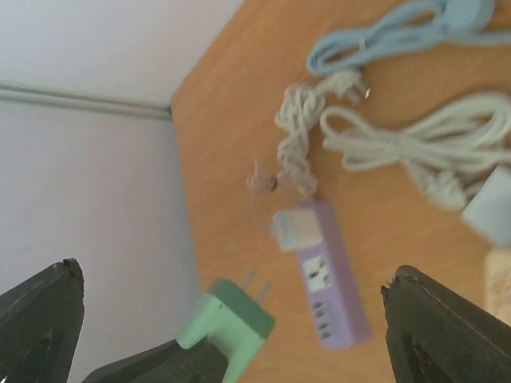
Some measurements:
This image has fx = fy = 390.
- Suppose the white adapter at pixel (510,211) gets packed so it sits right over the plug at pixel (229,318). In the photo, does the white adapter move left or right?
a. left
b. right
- a
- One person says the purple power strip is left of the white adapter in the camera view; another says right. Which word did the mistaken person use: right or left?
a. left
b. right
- b
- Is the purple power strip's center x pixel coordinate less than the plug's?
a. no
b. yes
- a
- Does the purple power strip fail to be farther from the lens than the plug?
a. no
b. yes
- a
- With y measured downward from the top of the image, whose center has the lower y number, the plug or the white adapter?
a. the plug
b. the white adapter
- b
